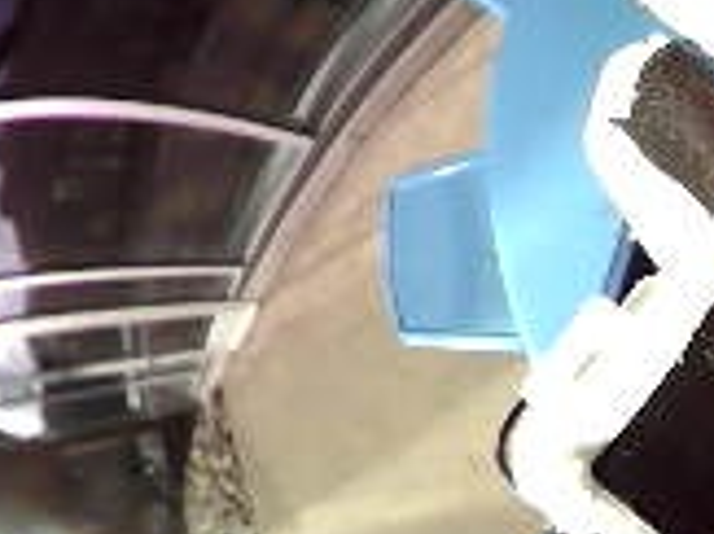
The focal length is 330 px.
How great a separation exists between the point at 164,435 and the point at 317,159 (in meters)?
5.445

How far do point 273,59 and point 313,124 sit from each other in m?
0.392

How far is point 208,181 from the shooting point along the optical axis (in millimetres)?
1803

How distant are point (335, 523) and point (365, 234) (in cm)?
202.8

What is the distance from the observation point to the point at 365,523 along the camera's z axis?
1.712 m

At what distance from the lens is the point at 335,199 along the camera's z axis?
197.8 cm

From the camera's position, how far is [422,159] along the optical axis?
1464 millimetres

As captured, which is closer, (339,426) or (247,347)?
(339,426)

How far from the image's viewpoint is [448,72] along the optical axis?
1.380 meters

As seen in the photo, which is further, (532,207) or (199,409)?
(199,409)

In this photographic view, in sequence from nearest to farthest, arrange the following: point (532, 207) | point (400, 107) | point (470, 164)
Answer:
1. point (532, 207)
2. point (470, 164)
3. point (400, 107)

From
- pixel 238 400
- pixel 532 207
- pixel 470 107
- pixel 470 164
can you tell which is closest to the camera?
pixel 532 207

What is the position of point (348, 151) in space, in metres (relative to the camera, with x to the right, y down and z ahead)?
(-0.061, -0.627, 1.811)

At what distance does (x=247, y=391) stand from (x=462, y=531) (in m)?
2.484

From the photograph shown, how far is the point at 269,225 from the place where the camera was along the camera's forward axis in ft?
6.891

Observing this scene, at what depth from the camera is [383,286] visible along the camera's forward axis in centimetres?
162.9

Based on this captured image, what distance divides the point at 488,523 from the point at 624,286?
1451 mm

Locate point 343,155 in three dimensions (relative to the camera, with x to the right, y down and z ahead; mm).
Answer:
(-83, -604, 1818)

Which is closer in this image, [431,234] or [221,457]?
[431,234]

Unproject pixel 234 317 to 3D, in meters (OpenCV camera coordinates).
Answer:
(-1.051, 0.393, 2.796)

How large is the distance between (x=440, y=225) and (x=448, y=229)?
0.030m

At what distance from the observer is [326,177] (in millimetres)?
1917

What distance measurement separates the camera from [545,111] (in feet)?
1.099
